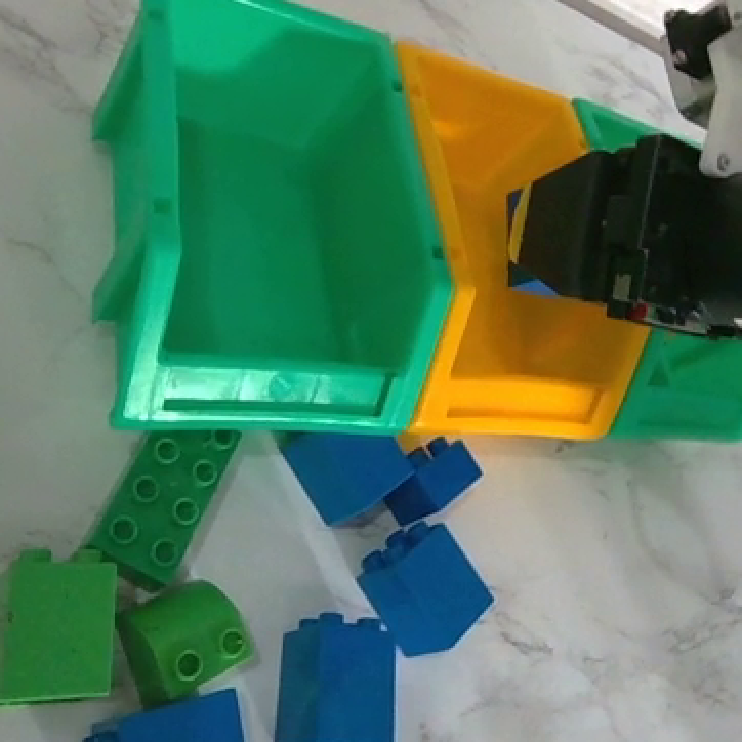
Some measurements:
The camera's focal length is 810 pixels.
Input: If the image were mirrored left to right before planning, on which side, right or left, would the orange bin @ (515, 347) appear?
Output: left
Input: With a single light equally far from each, which of the green plastic bin @ (273, 287) or the green brick @ (187, 636) would shade a tinier patch of the surface behind it?
Output: the green brick
